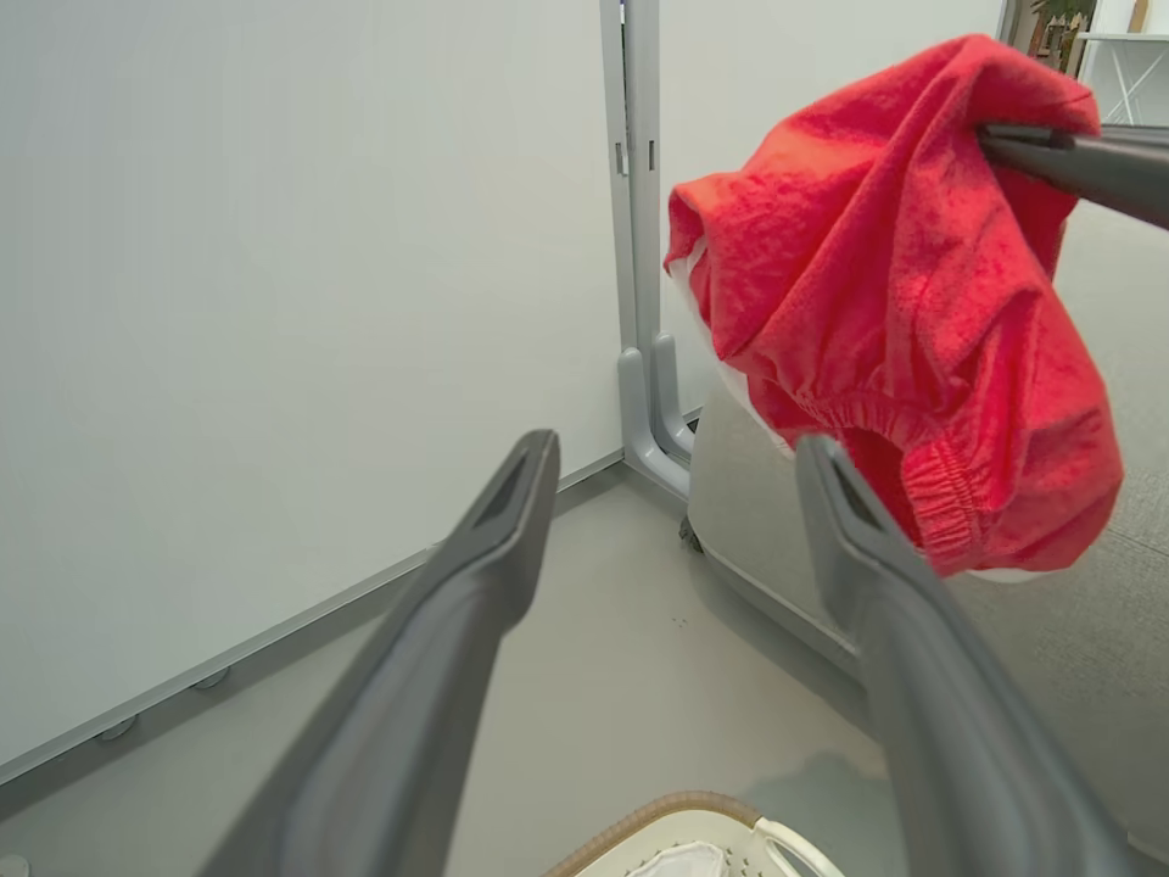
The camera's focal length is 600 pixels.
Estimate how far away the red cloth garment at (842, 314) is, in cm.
18.4
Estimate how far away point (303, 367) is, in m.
0.548
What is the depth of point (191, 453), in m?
0.509
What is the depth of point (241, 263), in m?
0.485
